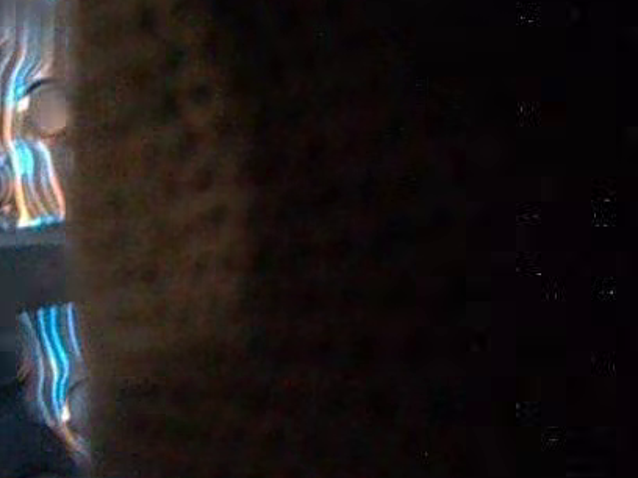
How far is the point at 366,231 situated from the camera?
68 mm

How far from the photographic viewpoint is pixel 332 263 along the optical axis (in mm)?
69

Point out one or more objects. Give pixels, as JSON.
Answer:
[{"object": "dark cloth", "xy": [491, 252]}]

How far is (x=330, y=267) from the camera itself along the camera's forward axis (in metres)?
0.069

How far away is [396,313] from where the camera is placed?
0.069m

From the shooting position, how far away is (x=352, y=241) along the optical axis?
0.225 feet
